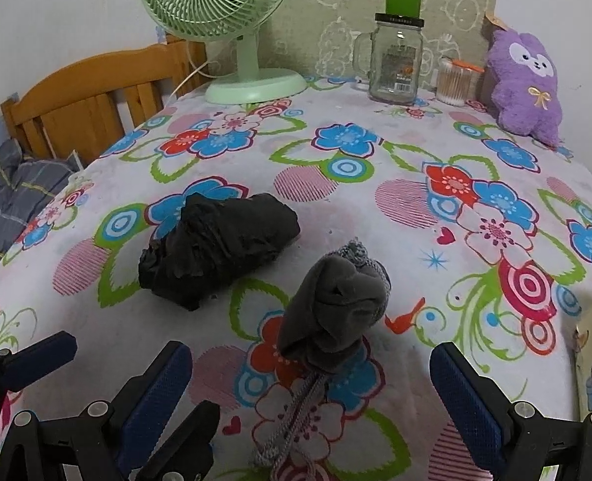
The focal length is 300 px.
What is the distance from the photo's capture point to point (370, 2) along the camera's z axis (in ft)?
1.328

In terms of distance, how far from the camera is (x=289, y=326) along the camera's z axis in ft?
0.399

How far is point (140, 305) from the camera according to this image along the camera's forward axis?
0.549ft

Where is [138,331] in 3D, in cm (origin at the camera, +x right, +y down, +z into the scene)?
(-9.2, 5.1, 15.4)

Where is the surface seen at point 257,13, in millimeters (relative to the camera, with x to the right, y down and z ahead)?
(-54, -295, 310)

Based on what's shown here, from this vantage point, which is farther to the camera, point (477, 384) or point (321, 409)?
point (321, 409)

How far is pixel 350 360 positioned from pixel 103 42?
84.7 cm

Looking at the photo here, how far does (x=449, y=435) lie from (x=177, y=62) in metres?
0.691

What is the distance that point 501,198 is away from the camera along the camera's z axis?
23.1 centimetres

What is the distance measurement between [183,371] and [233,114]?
1.192 feet

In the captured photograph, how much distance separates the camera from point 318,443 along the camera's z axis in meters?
0.110

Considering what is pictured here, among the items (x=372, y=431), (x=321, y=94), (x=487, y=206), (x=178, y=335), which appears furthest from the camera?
(x=321, y=94)

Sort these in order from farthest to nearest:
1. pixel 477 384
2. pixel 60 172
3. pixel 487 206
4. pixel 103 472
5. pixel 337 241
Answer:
pixel 60 172 > pixel 487 206 > pixel 337 241 > pixel 477 384 > pixel 103 472

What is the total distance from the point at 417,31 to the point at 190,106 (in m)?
0.361

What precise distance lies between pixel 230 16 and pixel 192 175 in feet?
0.754

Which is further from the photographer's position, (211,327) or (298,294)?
(211,327)

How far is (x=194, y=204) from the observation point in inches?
6.51

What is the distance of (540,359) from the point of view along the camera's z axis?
0.402ft

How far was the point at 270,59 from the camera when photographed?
0.525 m

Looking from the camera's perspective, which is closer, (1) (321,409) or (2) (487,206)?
(1) (321,409)

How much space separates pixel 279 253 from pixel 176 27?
0.364 m

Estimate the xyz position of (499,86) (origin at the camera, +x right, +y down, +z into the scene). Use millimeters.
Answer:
(315, -251, 356)

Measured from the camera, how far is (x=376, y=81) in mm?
388
